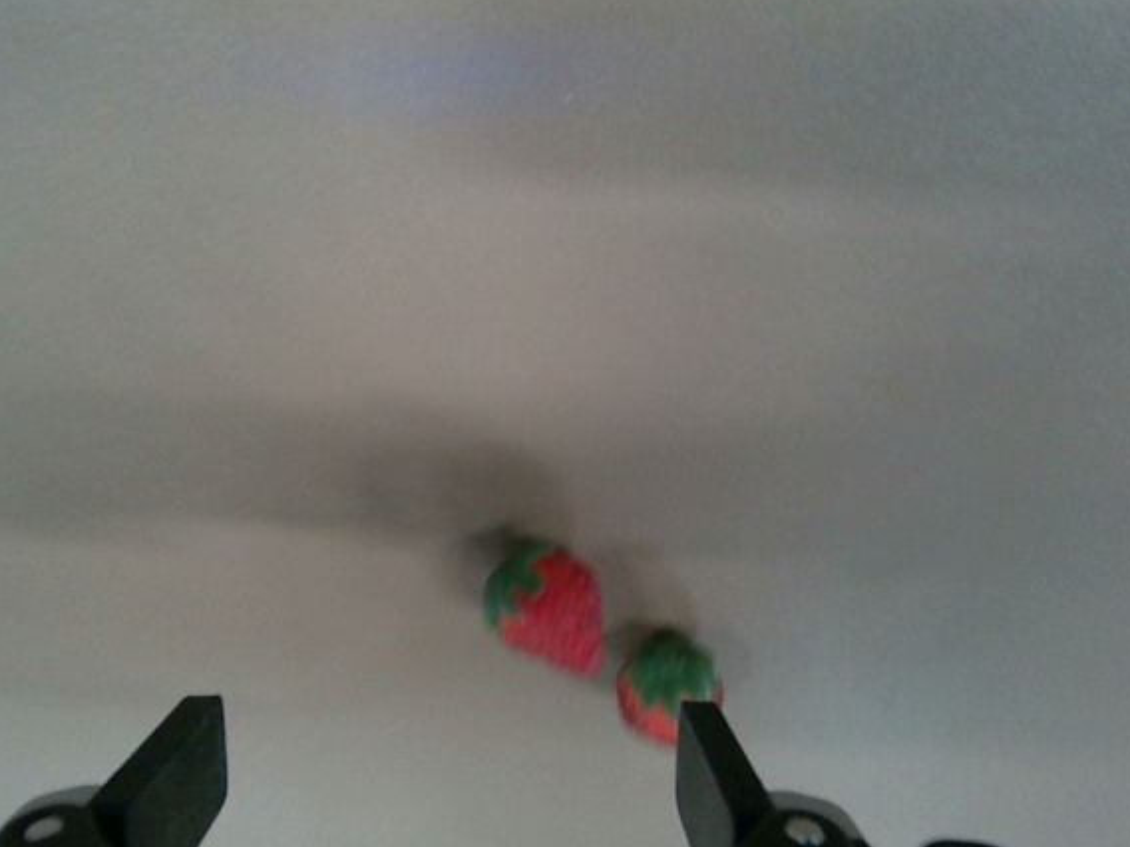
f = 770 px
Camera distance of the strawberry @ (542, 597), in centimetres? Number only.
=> 20.4
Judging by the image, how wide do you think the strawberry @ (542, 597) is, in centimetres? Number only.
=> 3.2
